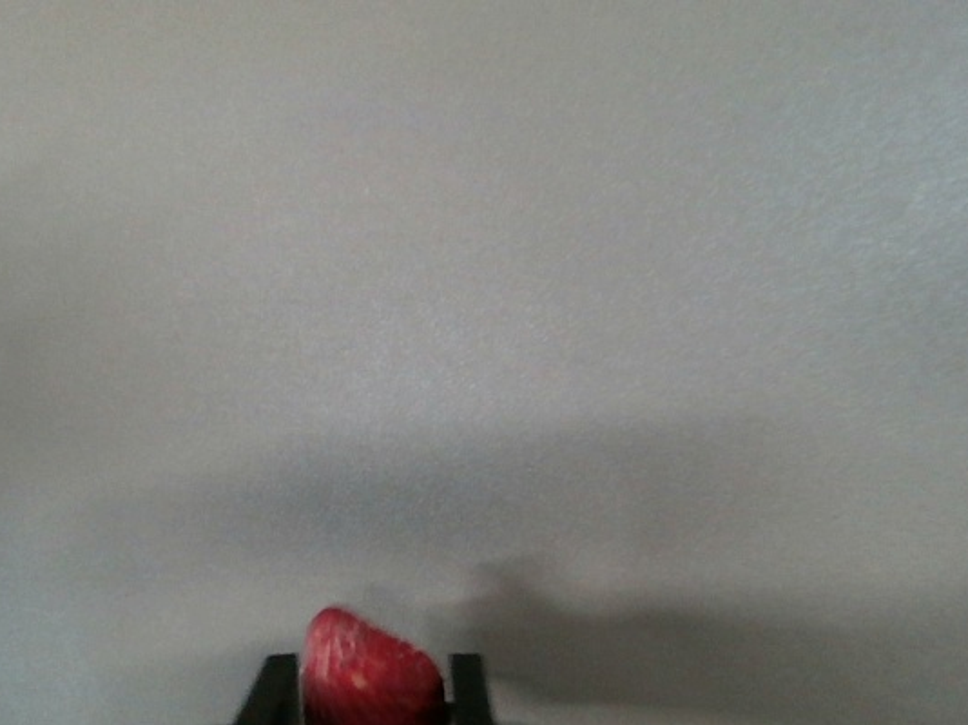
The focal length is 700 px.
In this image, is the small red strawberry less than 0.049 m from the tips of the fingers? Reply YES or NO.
YES
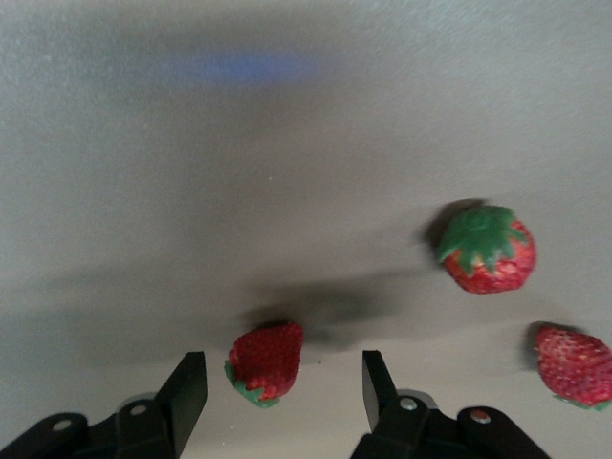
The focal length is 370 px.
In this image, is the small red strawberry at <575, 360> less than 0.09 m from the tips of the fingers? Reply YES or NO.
NO
